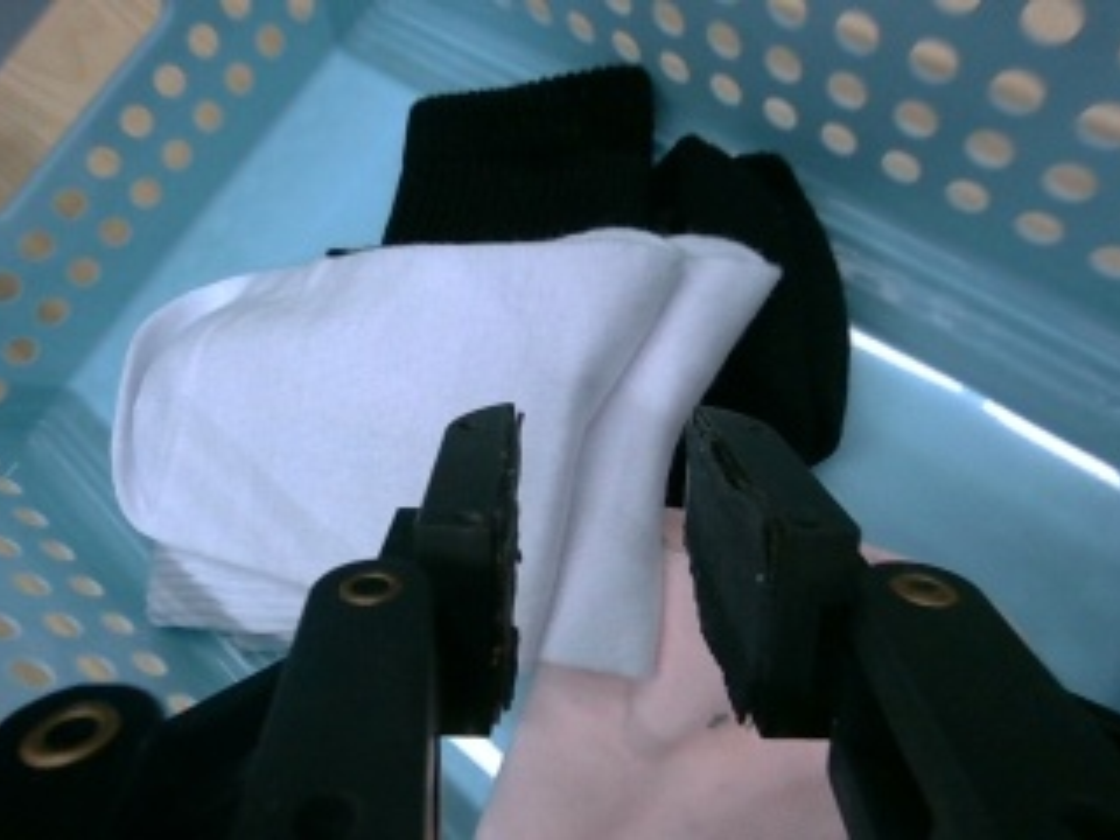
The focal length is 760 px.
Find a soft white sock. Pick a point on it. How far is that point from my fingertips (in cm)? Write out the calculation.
Where the fingertips would meet: pixel (598, 463), depth ≈ 11.2 cm
Soft white sock: pixel (607, 596), depth ≈ 14.4 cm
Forward = object depth − fingertip depth = 14.4 − 11.2 = 3.2 cm
Right of the fingertips ≈ 0.4 cm
Down from the fingertips ≈ 2.7 cm
Total distance = √(forward² + right² + down²) = √(3.2² + 0.4² + 2.7²) = 4.2 cm
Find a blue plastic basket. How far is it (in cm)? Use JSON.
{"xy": [1030, 148], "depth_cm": 13.7}
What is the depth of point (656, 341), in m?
0.149
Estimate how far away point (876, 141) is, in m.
0.161
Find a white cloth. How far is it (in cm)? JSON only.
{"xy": [309, 369], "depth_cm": 17.5}
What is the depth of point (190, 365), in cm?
18.9
